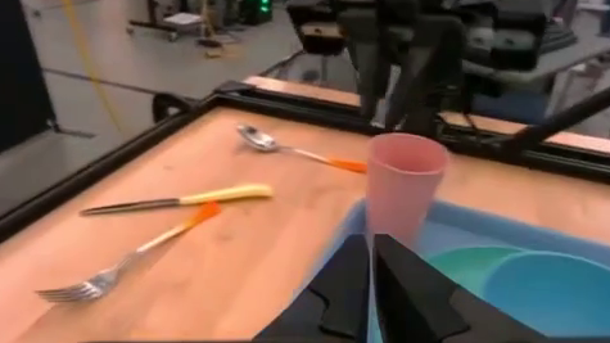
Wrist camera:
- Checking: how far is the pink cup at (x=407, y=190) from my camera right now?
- About 0.390 metres
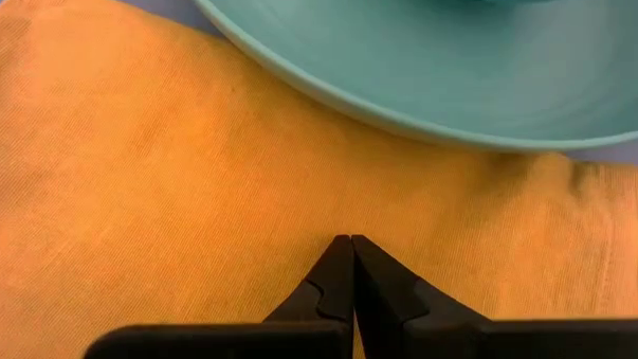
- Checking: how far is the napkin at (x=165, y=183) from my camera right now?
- About 0.106 metres
